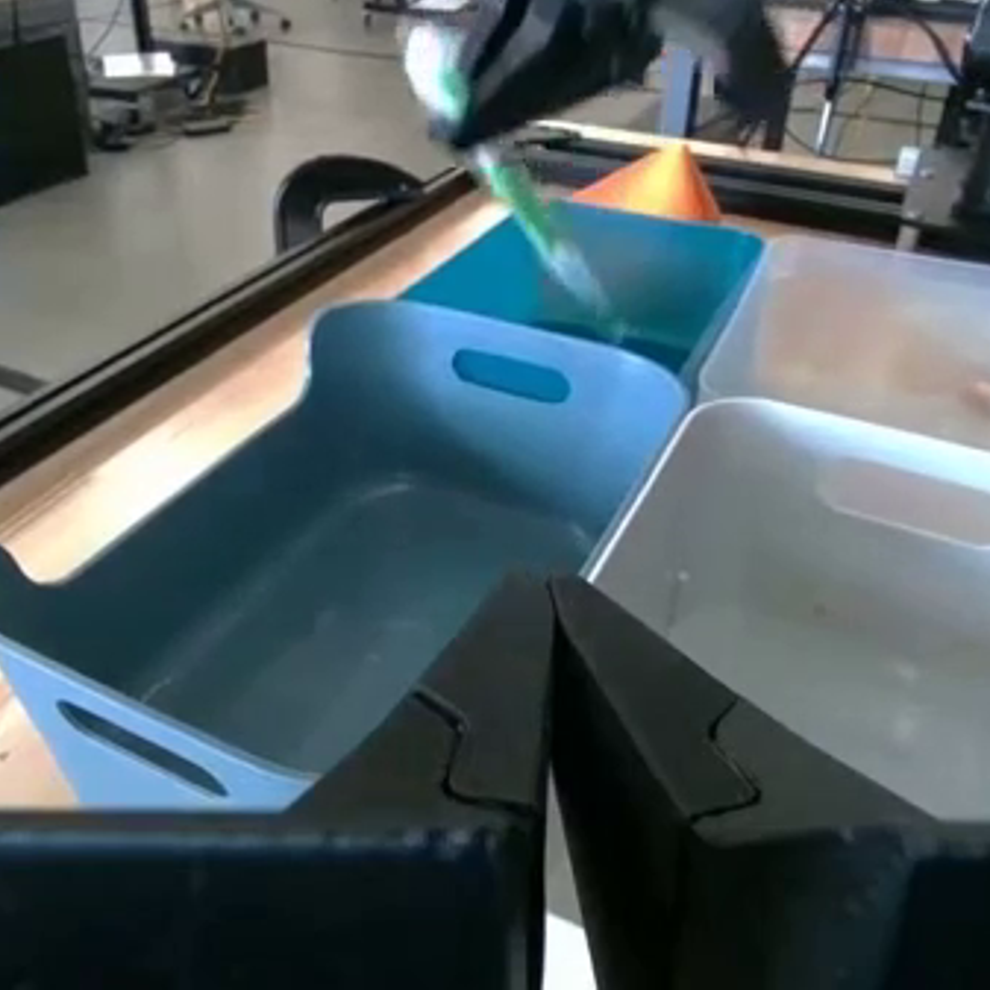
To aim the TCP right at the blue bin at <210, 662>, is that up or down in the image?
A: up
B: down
B: down
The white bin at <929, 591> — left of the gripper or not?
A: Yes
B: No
B: No
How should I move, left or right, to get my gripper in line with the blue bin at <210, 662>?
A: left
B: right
A: left
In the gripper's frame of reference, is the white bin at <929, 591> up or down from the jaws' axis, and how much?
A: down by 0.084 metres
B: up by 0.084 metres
A: down by 0.084 metres
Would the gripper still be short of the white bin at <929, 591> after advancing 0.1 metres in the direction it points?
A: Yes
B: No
A: Yes
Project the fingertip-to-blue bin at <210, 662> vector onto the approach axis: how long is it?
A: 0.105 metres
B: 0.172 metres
B: 0.172 metres
